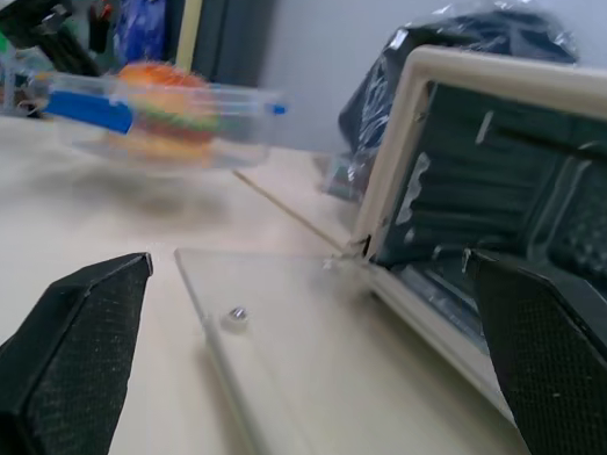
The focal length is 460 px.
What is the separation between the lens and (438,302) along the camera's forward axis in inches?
12.05

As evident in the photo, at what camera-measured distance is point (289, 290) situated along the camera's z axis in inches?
13.72

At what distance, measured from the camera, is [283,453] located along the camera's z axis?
178mm

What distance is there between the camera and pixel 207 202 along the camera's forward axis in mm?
487

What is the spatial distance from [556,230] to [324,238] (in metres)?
0.217

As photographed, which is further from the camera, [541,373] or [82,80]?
[82,80]

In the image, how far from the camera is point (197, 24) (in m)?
1.090

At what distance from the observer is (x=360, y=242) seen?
352 mm

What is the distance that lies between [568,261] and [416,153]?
0.199 meters

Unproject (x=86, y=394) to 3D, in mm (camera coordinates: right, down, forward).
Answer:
(-33, 25, 68)

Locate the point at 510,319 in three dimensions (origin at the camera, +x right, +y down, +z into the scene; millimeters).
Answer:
(38, 17, 84)

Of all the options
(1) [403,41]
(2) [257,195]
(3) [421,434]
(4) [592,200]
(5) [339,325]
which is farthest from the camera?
(1) [403,41]

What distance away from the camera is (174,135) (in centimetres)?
36.2

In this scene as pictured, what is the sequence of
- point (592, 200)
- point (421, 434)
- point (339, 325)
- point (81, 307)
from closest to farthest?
point (81, 307) < point (421, 434) < point (339, 325) < point (592, 200)

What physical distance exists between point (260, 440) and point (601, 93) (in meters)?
0.214

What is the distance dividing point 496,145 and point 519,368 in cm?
31.5

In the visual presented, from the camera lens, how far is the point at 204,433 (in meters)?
0.203

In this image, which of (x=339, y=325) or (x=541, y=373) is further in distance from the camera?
(x=339, y=325)

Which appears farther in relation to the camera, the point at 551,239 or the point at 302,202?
the point at 302,202

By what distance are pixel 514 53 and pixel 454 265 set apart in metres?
0.400

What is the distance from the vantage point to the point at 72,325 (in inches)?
2.58

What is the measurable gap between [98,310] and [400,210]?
0.962 feet

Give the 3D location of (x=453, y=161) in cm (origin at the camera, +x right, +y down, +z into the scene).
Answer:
(11.2, -4.9, 34.9)
